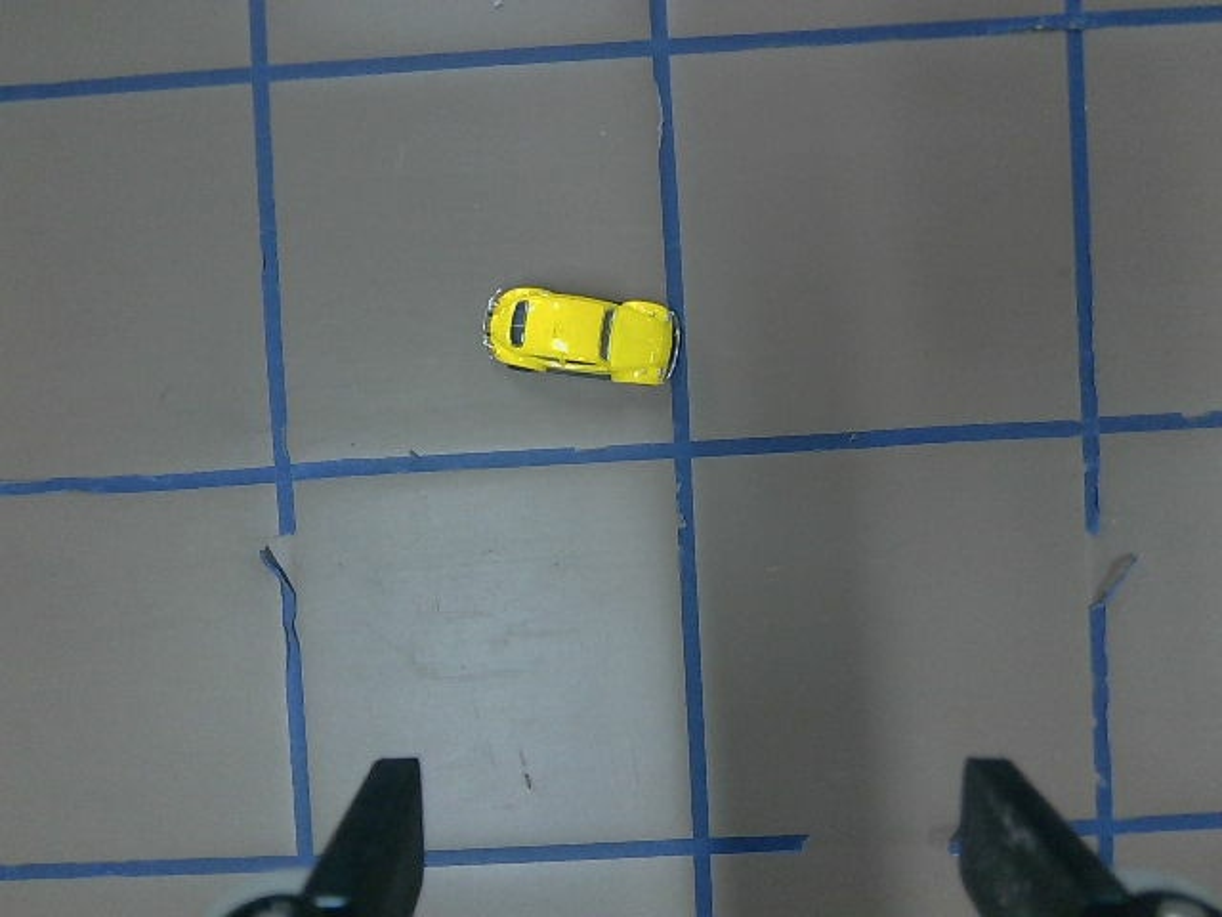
Q: Longest visible extent of the car? Report lengths in inches.
A: Around 4 in, longest side.
Q: narrower than 1 in, the car? Reply YES or NO.
A: NO
